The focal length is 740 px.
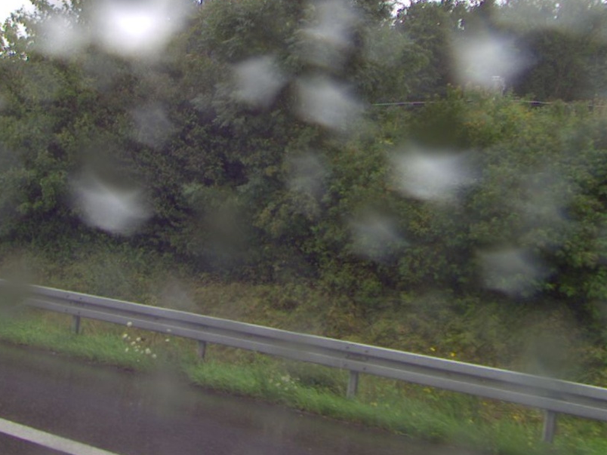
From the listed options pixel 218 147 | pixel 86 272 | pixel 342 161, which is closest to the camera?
pixel 342 161

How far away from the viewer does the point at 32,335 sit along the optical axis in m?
9.78

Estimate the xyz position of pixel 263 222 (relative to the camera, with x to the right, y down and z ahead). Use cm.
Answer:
(-73, -7, 1319)

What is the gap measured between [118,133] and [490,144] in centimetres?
682

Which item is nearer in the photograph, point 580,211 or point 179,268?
point 580,211

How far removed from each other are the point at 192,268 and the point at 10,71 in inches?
273

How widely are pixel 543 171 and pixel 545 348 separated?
8.12ft

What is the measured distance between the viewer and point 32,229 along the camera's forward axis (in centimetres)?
1528

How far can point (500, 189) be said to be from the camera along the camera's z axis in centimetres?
1143

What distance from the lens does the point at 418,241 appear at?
12416 mm

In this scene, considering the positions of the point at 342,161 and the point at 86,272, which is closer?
the point at 342,161

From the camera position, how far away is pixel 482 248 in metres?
12.1

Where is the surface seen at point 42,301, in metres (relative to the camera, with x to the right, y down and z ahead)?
(-3.73, 1.02, 10.22)

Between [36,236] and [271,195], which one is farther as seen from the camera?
[36,236]

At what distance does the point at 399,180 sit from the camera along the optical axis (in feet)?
40.2

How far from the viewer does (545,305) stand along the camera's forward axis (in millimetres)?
12212

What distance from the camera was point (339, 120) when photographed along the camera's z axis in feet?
44.6

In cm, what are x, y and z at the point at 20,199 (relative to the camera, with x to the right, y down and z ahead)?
(-573, -56, 1447)

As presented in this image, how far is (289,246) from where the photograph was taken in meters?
13.4

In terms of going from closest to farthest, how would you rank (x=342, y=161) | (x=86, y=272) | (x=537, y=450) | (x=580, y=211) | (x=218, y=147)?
(x=537, y=450) < (x=580, y=211) < (x=342, y=161) < (x=86, y=272) < (x=218, y=147)

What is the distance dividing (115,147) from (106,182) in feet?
2.26

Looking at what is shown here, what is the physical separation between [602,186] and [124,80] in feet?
28.9

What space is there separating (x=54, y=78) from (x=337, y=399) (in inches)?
366
